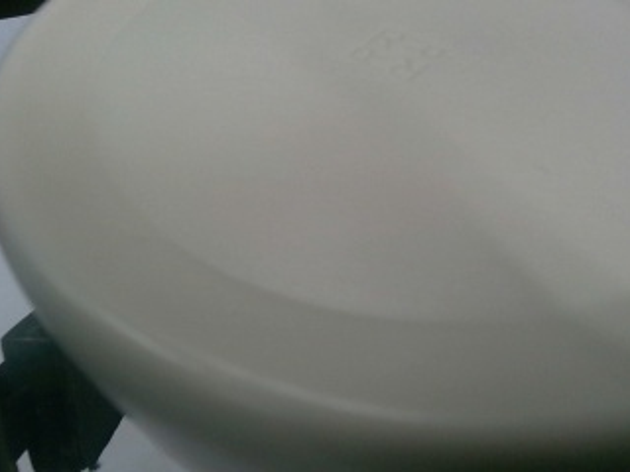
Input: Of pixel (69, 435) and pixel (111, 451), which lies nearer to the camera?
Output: Pixel (69, 435)
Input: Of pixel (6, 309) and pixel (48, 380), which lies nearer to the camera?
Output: Pixel (48, 380)
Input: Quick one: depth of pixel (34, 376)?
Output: 6.2 cm
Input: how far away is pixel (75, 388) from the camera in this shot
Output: 6.4 cm
